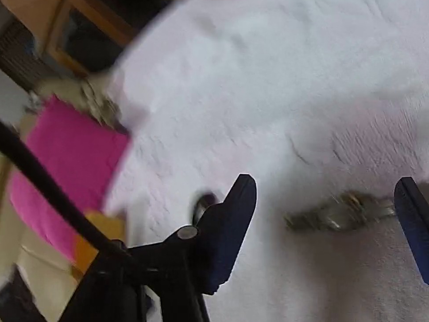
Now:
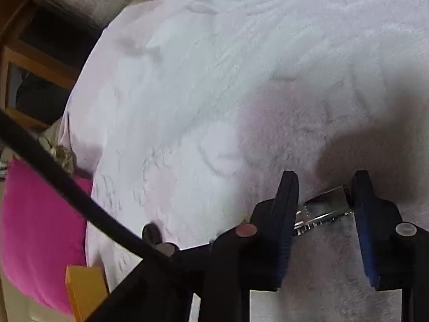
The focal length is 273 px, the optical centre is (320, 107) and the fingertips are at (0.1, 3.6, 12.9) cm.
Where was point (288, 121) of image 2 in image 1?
[381, 131]
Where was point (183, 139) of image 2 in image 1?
[272, 124]
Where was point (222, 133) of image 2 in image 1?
[316, 128]
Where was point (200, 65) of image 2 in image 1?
[293, 64]
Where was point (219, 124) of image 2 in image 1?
[315, 121]
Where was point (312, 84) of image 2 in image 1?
[406, 107]
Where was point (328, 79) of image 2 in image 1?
[419, 106]
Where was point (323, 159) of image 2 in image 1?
[404, 166]
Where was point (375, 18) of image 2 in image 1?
out of view
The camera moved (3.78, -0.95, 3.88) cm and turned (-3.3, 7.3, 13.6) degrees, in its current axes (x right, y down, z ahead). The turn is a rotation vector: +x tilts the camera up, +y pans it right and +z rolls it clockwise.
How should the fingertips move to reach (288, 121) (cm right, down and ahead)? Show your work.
In image 1: (381, 131)
Lens distortion: small
Without the rotation = (381, 131) rotated by (3.3, -7.3, -13.6) degrees = (348, 104)
Disparity in x = 348 - 288 = 60 px
Pixels from centre = 348 - 320 = 28 px
Depth = (focal length * move right - pixels from centre * move ahead) / disparity = (273 * 3.78 - 28 * 3.88) / 60 = (1031.94 - 108.64) / 60 = 923.3 / 60 = 15.4 cm
Right of the camera = (x - centre x) * depth / focal length = (288 - 320) * 15.4 / 273 = -1.8 cm
Down from the camera = (y - centre y) * depth / focal length = (121 - 107) * 15.4 / 273 = 0.8 cm
Offset = (right, down, depth) - fingertips = (-1.8, 0.8, 15.4) - (0.1, 3.6, 12.9) = (-1.9, -2.8, 2.5) cm
Would the fingertips close on that exact spot? no
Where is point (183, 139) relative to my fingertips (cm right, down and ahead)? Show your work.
In image 1: (272, 124)
Lens distortion: too large to triangulate
Depth by eye: about 20.1 cm
Right of the camera: about -11.2 cm
Down from the camera: about 2.6 cm
Offset = (right, down, depth) - fingertips = (-11.2, 2.6, 20.1) - (0.1, 3.6, 12.9) = (-11.3, -1.0, 7.2) cm
Would the fingertips close on that exact spot? no
